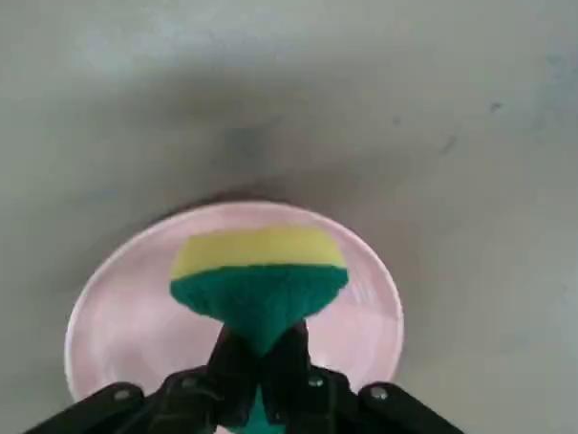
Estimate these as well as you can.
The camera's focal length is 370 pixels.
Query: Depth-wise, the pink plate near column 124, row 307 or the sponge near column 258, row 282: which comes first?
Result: the sponge
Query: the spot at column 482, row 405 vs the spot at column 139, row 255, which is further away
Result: the spot at column 482, row 405
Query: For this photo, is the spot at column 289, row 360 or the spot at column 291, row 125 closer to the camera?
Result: the spot at column 289, row 360
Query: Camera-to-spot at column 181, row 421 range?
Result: 8.2 cm
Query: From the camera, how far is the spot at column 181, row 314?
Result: 22.5 cm
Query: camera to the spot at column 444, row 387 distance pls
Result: 29.2 cm
